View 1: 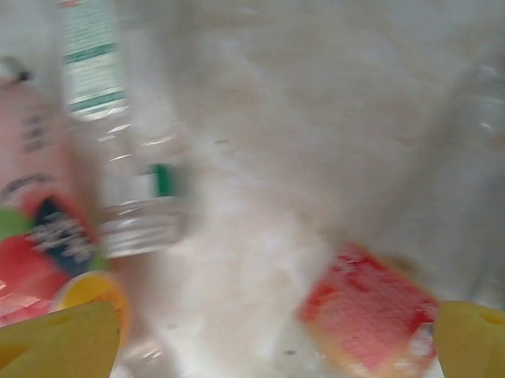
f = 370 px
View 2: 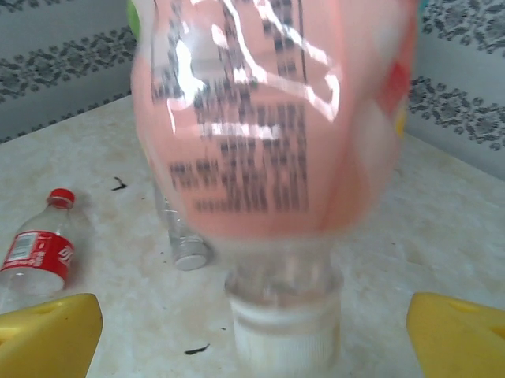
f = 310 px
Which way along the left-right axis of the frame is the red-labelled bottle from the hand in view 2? left
